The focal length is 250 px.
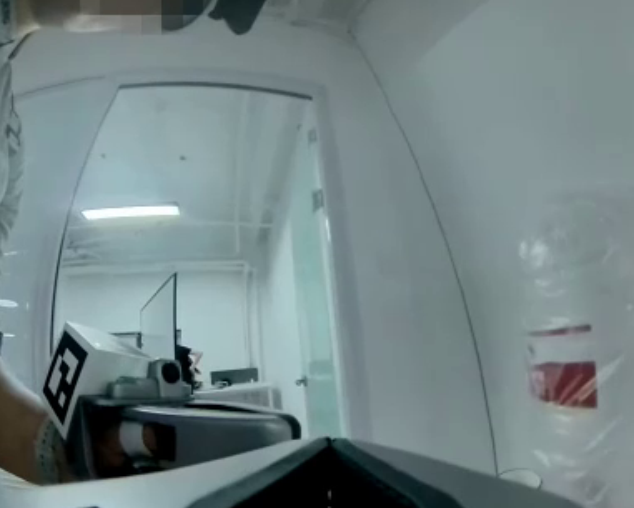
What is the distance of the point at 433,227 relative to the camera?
783 mm

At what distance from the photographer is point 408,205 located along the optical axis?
91.6 centimetres

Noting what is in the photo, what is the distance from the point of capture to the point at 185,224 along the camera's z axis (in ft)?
12.24

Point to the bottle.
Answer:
(588, 353)

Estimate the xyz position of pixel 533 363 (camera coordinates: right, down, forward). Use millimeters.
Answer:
(311, 141, 263)

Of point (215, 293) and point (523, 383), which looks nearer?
point (523, 383)

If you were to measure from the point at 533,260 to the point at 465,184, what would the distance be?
0.45 metres

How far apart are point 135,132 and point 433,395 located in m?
3.69

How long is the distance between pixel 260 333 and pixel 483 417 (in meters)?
3.90

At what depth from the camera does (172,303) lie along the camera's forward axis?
1327 mm

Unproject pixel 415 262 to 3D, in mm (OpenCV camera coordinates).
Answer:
(345, 21, 854)

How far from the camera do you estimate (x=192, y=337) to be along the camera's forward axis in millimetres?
3858

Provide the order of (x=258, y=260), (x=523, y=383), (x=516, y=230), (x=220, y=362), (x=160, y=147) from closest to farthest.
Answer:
1. (x=523, y=383)
2. (x=516, y=230)
3. (x=160, y=147)
4. (x=220, y=362)
5. (x=258, y=260)

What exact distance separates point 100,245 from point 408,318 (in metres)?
5.07

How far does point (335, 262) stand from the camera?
0.84 meters

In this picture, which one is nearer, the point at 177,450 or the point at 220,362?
the point at 177,450

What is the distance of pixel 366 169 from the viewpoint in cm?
102.4

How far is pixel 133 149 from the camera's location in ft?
9.04
